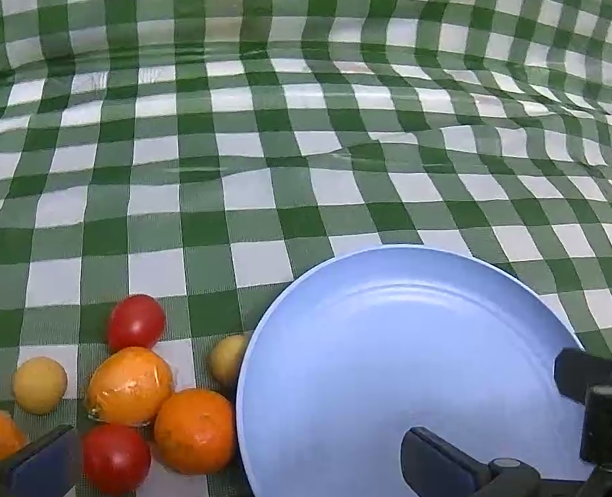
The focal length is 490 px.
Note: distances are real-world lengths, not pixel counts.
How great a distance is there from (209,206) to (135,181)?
57 millimetres

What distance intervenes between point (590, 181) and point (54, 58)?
51.6 cm

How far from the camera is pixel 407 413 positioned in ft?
0.766

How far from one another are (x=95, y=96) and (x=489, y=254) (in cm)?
34.5

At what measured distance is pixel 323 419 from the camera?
8.74 inches

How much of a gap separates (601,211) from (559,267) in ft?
0.348

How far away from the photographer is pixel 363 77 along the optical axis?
1.458ft

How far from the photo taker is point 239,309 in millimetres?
269

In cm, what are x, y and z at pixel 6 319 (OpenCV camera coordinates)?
(-16.7, 3.6, 23.5)

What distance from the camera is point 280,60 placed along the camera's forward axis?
451 millimetres

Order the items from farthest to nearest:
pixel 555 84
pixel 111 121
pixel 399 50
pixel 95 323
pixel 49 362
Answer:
pixel 555 84, pixel 399 50, pixel 111 121, pixel 95 323, pixel 49 362

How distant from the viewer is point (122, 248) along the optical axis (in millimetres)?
281

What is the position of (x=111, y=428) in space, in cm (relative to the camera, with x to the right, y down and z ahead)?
(-8.2, 7.6, 18.6)

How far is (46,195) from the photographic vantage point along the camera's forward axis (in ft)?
0.979

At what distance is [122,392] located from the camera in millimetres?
196

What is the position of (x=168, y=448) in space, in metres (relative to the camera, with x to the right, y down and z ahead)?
(-0.057, 0.083, 0.187)

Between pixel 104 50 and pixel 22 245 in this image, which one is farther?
pixel 104 50

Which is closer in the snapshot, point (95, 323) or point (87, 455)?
point (87, 455)

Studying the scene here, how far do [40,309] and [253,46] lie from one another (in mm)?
327

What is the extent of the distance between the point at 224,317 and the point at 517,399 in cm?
17.2

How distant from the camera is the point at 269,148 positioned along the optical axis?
364mm

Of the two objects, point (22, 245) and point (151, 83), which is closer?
point (22, 245)

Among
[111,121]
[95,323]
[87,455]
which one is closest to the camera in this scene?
[87,455]
